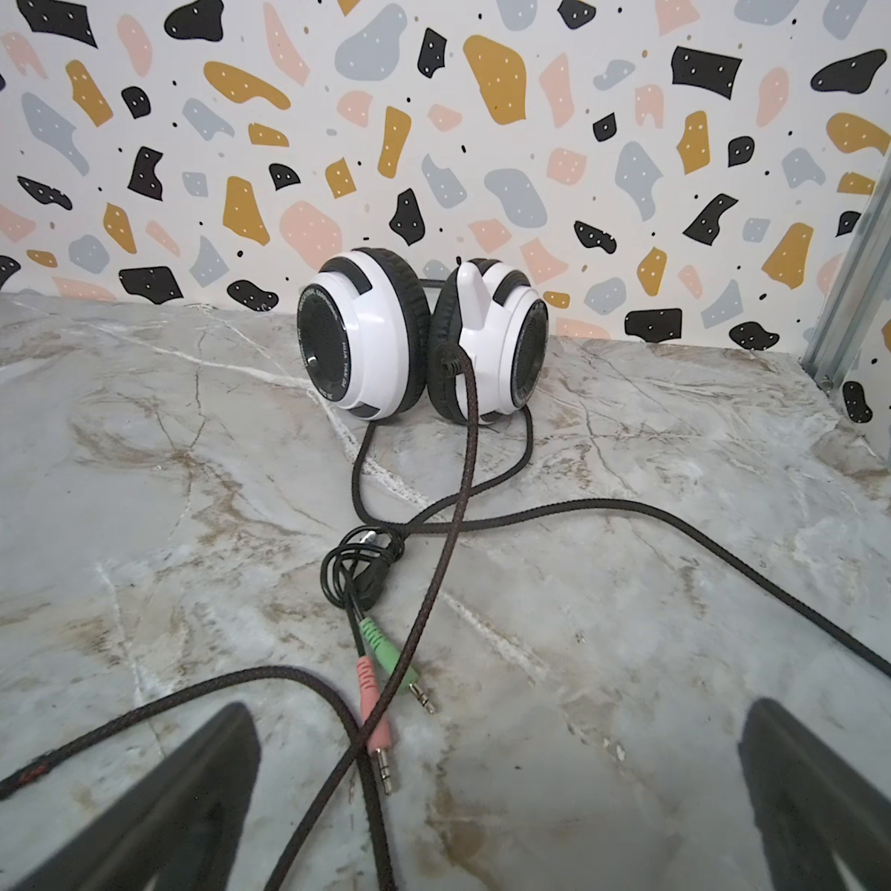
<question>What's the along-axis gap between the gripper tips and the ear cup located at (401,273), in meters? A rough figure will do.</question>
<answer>around 0.24 meters</answer>
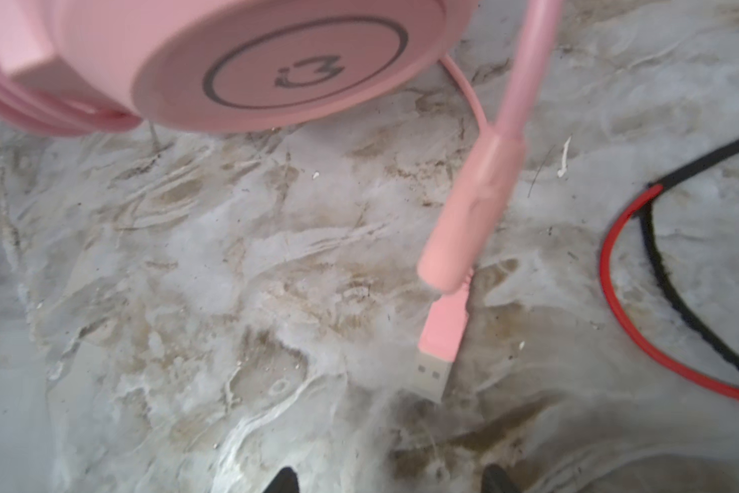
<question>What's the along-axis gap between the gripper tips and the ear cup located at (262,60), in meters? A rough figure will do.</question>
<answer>around 0.03 meters</answer>
